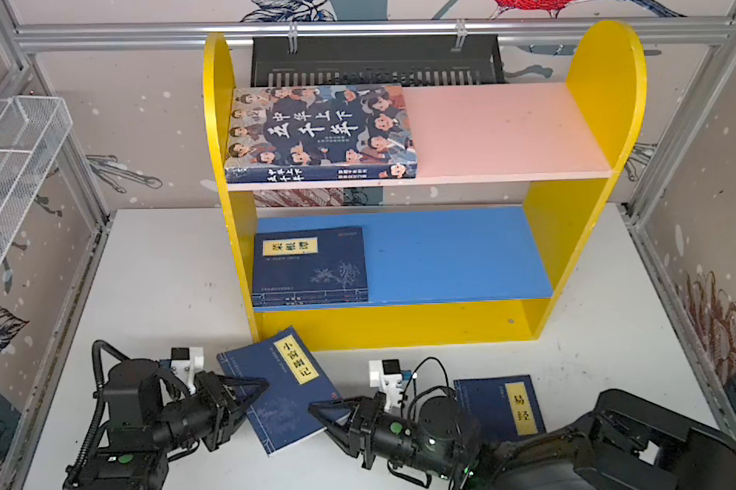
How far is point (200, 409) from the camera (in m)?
0.728
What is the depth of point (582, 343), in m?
1.026
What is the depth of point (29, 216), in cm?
80.7
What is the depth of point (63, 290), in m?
1.151
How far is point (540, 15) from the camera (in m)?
0.951
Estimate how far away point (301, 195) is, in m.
1.250
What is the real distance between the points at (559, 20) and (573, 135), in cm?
30.2
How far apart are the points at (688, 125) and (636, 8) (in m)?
0.275
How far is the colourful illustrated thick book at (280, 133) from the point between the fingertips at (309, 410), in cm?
37.6
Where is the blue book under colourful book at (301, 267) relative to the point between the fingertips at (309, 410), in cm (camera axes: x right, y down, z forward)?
-2.2, -19.6, 14.8
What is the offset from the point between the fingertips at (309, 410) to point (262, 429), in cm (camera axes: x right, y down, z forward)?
-6.2, 1.8, -2.8
